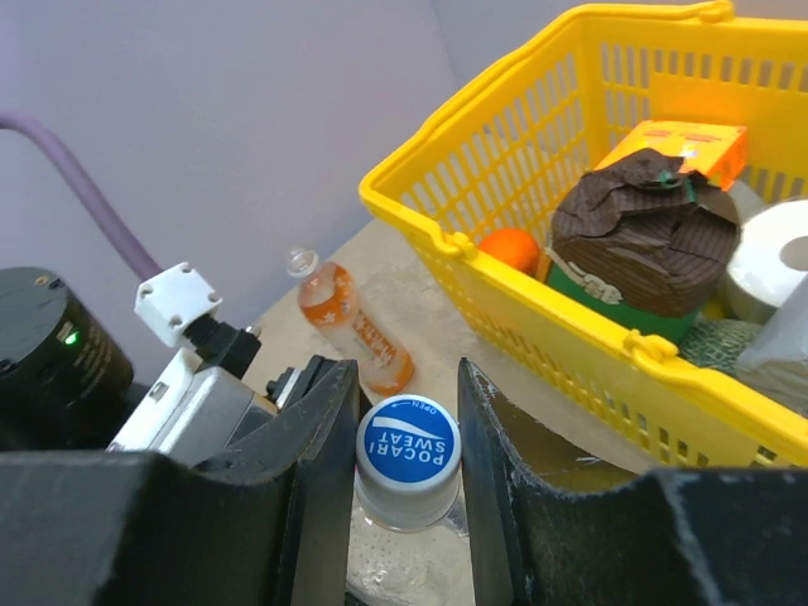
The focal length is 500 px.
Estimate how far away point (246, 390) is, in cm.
14.8
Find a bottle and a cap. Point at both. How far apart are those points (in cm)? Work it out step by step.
Bottle: at (332, 306), depth ≈ 47.3 cm
Cap: at (408, 436), depth ≈ 14.0 cm
Offset across the image ≈ 8.5 cm
Depth offset = 47.3 − 14.0 = 33.3 cm
Total distance = √(offset across the image² + depth offset²) = √(8.5² + 33.3²) = 34.4 cm
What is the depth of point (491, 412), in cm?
11.2
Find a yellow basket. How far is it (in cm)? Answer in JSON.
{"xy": [498, 157], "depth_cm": 51.7}
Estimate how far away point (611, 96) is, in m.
0.534
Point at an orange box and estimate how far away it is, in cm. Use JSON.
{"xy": [711, 148], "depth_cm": 44.1}
